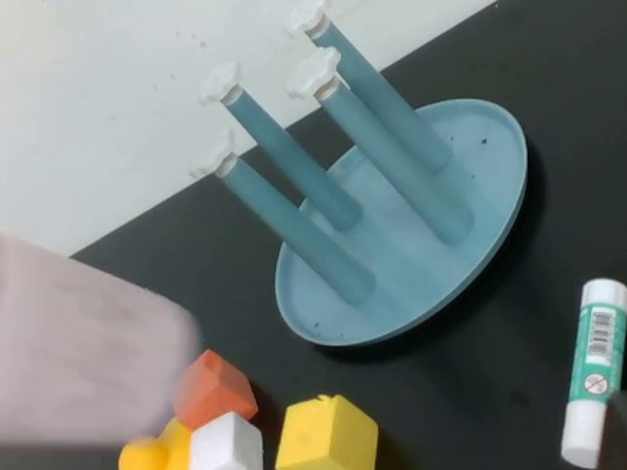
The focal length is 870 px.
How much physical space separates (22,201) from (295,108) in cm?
29.6

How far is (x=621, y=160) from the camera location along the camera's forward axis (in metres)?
0.42

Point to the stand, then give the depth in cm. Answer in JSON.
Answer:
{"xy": [462, 212], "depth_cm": 44.9}

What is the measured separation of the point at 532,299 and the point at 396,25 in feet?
0.91

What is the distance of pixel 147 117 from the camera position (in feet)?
2.32

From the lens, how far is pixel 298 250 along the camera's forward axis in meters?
0.46

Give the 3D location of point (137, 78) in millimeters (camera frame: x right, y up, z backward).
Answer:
(-138, 123, -677)

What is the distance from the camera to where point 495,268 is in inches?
16.97

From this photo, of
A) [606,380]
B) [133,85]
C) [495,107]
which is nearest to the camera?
[606,380]

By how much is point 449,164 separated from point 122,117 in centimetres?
32.4

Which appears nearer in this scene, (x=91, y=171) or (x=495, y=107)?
(x=495, y=107)

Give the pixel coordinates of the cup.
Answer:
[43, 355]

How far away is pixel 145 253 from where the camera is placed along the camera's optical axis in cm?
70.0

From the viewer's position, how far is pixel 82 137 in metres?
0.73

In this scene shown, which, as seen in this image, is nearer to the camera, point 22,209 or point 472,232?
point 472,232

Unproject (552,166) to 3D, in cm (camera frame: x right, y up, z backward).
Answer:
(12.3, 3.6, -44.8)

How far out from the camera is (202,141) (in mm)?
720

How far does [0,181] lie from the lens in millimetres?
791

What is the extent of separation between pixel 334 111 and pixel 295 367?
15.2cm
